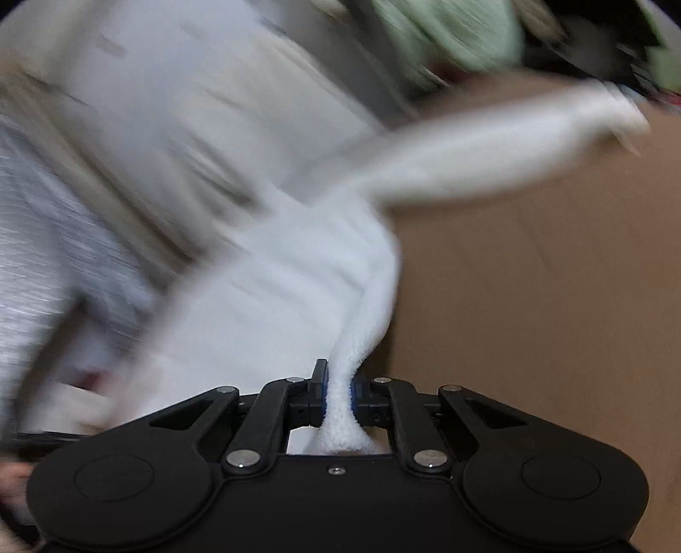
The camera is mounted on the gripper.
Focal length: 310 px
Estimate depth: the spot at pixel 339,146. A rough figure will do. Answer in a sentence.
I'd say 103 centimetres.

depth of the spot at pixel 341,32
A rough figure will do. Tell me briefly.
Depth: 92 centimetres.

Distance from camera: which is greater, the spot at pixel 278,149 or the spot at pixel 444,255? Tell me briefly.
The spot at pixel 278,149.

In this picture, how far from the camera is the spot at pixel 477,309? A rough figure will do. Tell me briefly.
Roughly 20 centimetres.

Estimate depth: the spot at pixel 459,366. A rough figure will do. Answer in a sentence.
The spot at pixel 459,366 sits about 18 centimetres away.

